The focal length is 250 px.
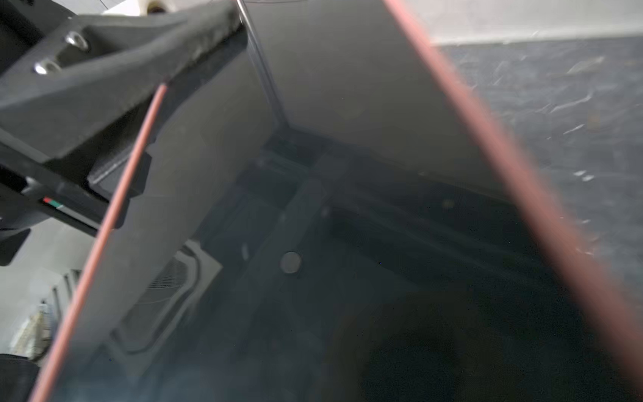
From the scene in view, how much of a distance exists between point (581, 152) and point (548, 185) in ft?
0.16

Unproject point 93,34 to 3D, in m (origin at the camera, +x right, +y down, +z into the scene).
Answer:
(-0.081, -0.055, 0.081)

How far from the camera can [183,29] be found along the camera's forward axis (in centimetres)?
7.0

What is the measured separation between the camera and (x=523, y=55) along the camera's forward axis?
15.08 inches

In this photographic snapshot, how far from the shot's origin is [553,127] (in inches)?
12.47

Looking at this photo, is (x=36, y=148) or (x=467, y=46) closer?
(x=36, y=148)

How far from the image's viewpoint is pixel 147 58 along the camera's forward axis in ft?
0.22

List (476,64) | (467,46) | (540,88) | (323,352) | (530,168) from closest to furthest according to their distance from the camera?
(323,352), (530,168), (540,88), (476,64), (467,46)

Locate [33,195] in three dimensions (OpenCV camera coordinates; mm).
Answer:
(-99, -2, 77)

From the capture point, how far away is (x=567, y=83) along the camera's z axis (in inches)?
13.36

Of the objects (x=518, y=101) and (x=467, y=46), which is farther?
(x=467, y=46)

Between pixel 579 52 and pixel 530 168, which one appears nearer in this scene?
pixel 530 168

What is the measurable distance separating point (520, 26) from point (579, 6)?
59mm

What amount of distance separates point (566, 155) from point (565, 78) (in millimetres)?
116

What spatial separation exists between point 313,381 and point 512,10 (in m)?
0.55

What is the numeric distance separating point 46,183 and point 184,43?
0.07 meters

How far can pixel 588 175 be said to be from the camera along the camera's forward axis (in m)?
0.28

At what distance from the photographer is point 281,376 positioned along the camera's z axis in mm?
31

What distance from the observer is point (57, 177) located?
0.08 metres

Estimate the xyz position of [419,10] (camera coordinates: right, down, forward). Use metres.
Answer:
(0.170, -0.314, 0.459)

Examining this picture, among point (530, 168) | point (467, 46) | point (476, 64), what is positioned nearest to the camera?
point (530, 168)

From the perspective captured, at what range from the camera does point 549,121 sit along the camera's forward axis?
1.055 ft

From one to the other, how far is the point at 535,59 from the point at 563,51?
2.9 cm
